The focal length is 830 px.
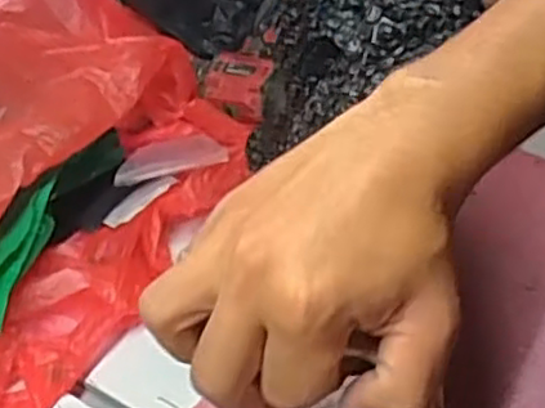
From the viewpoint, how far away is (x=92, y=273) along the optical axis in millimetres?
680

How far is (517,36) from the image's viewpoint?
33.7 cm

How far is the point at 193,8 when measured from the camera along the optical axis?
846mm

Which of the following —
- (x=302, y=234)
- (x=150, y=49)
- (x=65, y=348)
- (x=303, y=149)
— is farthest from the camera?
(x=150, y=49)

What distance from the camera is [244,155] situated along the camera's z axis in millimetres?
739

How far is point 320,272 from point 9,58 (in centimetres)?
47.3

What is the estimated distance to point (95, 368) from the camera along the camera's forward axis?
0.669m

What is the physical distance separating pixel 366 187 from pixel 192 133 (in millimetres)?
493

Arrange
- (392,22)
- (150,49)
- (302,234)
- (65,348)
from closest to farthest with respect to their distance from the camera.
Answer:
1. (302,234)
2. (392,22)
3. (65,348)
4. (150,49)

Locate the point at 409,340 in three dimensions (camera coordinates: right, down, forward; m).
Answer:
(0.049, 0.048, 0.299)

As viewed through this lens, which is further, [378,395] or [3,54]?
[3,54]

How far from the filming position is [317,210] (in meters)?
0.303

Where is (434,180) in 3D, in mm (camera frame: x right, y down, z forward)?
(61, -9, 313)

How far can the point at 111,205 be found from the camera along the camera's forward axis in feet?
2.432

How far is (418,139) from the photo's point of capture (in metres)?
0.317

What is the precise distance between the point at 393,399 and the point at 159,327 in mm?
91

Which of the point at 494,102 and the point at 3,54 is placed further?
the point at 3,54

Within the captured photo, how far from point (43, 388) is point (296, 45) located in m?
0.327

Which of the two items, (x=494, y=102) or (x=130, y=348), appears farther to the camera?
(x=130, y=348)

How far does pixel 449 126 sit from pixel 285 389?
0.381 ft

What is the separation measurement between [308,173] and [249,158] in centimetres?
40.3

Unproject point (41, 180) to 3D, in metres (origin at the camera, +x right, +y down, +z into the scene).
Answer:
(-0.172, -0.018, 0.620)

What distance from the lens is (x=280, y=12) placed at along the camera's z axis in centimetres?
53.0
